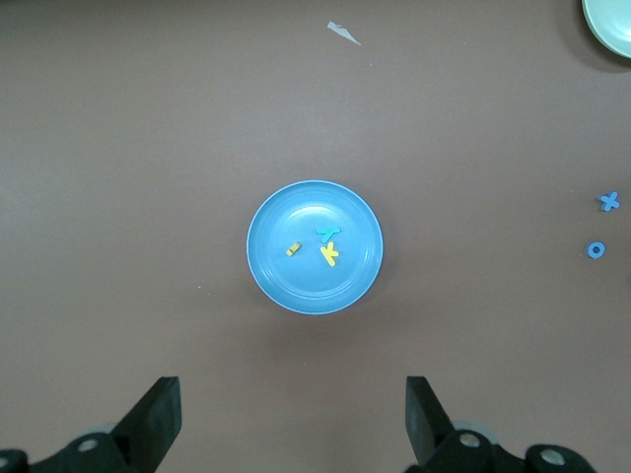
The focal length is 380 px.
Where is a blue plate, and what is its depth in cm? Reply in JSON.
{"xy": [301, 281], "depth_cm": 57.5}
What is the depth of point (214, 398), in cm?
60.7
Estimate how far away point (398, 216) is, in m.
0.572
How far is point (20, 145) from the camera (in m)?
0.560
